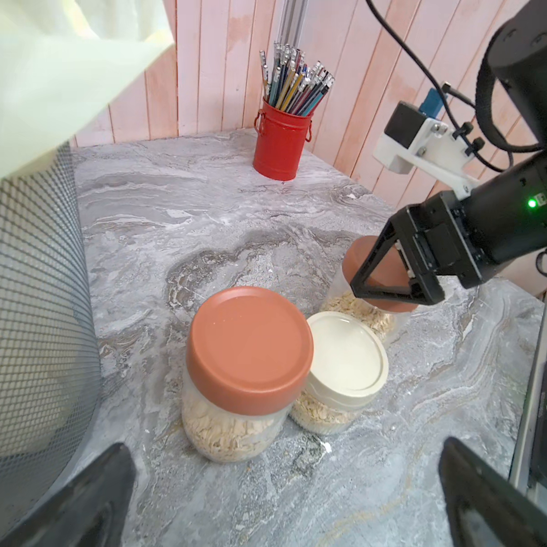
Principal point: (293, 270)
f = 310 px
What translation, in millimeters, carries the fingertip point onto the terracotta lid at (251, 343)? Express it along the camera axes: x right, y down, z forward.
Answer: (-23, -14, 95)
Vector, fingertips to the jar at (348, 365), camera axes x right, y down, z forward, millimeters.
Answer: (48, 14, 149)
